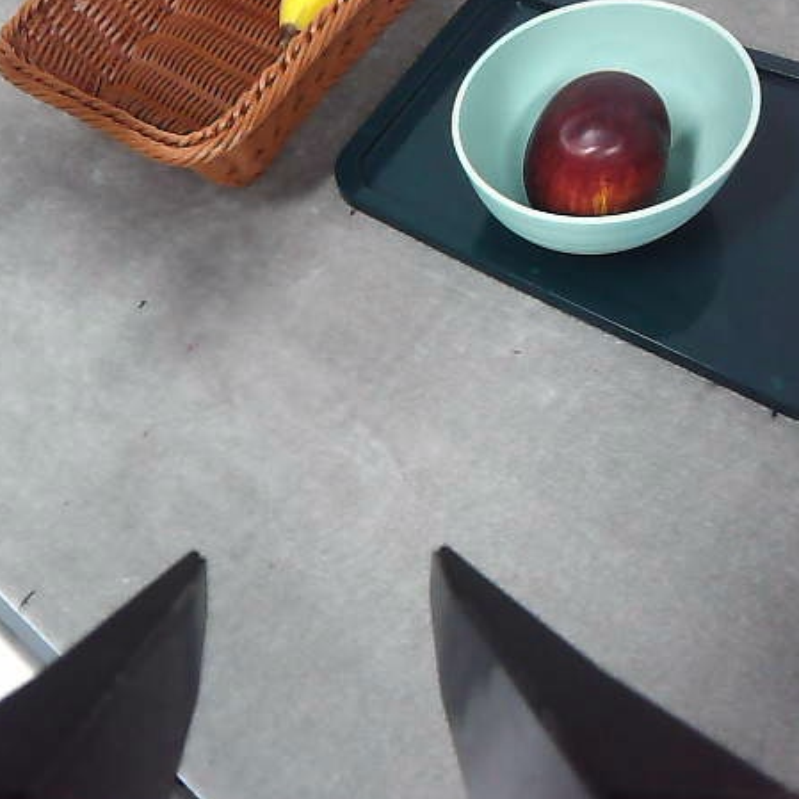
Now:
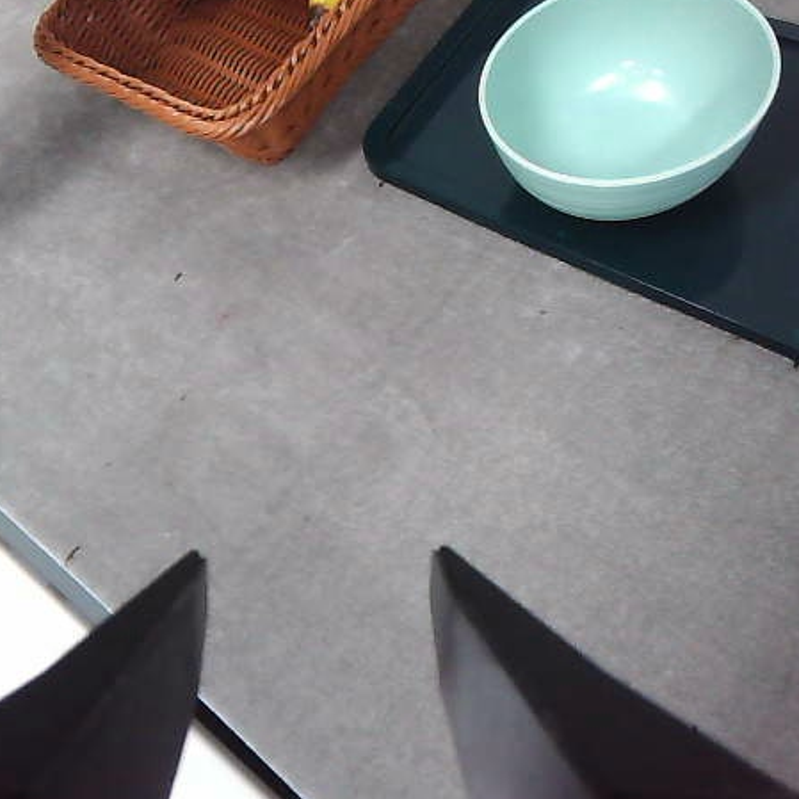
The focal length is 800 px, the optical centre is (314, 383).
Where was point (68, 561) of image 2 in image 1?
[22, 606]
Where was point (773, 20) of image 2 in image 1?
[753, 51]
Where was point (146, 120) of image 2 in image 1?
[110, 141]
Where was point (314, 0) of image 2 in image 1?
[284, 20]
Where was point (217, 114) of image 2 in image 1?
[183, 140]
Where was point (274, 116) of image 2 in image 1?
[242, 142]
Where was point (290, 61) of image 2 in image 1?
[259, 86]
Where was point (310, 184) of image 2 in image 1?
[280, 209]
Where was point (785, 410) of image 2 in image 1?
[762, 461]
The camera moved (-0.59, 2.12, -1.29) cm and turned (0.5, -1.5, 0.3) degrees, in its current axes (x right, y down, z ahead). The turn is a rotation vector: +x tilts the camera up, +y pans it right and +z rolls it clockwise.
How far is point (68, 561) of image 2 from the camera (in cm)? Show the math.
Match in image 1: (22, 606)
Lens distortion: small
Without the rotation = (22, 606) rotated by (-0.5, 1.5, -0.3) degrees = (46, 613)
Disparity in y = 613 - 561 = 52 px
Pixels from centre = 613 - 383 = 230 px
Depth = (focal length * move down - pixels from centre * move ahead) / disparity = (800 * 2.12 - 230 * (-1.29)) / 52 = (1696 - (-296.7)) / 52 = 1992.7 / 52 = 38.3 cm
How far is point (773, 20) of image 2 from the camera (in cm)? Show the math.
Match in image 1: (753, 51)
Lens distortion: small
Without the rotation = (753, 51) rotated by (-0.5, 1.5, -0.3) degrees = (777, 52)
Disparity in y = 52 - 20 = 32 px
Pixels from centre = 52 - 383 = -331 px
Depth = (focal length * move down - pixels from centre * move ahead) / disparity = (800 * 2.12 - (-331) * (-1.29)) / 32 = (1696 - 426.99) / 32 = 1269.01 / 32 = 39.7 cm
